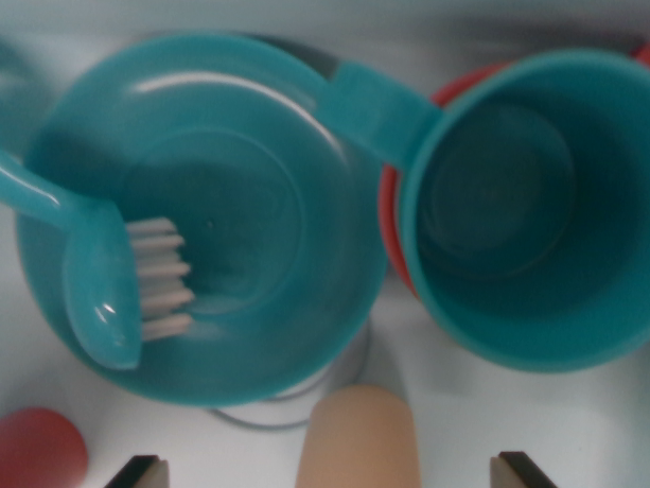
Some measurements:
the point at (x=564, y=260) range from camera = 6.0 inches
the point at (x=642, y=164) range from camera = 5.1 inches
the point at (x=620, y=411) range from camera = 6.9 inches
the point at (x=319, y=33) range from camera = 6.4 inches
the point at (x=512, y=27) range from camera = 6.0 inches
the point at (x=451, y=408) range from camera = 7.3 inches
